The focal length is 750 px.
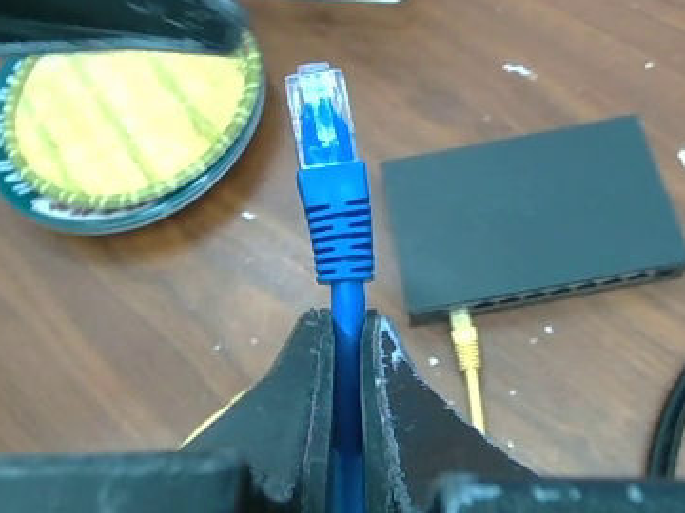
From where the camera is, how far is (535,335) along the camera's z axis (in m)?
0.423

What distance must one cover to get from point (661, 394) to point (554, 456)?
0.068m

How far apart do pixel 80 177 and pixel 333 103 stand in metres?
0.372

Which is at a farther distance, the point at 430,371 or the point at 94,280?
the point at 94,280

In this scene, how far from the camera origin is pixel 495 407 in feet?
1.343

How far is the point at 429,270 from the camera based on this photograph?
42.2 cm

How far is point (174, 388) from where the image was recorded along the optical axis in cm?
44.0

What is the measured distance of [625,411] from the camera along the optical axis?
399 mm

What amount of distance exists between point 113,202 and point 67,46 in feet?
0.902

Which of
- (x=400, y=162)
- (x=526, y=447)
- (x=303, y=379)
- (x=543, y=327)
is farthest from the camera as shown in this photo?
(x=400, y=162)

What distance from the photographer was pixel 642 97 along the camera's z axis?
480mm

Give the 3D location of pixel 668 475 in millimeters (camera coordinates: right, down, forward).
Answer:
(15, 10, 33)

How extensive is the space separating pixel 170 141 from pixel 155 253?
73 millimetres

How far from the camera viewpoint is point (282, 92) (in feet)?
1.711

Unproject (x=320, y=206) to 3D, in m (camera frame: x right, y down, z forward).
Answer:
(-0.004, -0.010, 0.142)

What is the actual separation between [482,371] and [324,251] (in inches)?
11.69

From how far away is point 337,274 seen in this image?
0.455 ft

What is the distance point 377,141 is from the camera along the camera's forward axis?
493 millimetres

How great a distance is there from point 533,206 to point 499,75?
0.391ft

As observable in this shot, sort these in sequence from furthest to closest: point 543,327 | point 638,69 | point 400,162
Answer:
point 638,69 → point 400,162 → point 543,327

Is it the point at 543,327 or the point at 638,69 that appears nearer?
the point at 543,327

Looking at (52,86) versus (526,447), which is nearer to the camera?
(526,447)

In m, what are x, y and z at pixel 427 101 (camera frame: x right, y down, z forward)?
(0.057, -0.105, 0.502)
